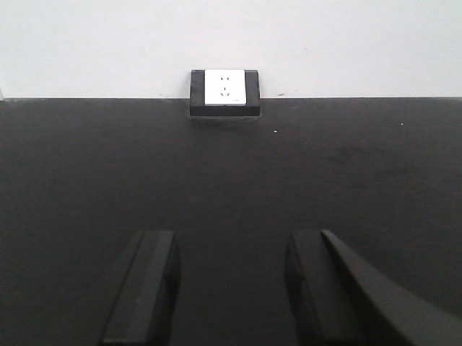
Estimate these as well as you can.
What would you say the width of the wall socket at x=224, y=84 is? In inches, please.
3.3 in
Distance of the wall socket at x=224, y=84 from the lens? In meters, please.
0.748 m
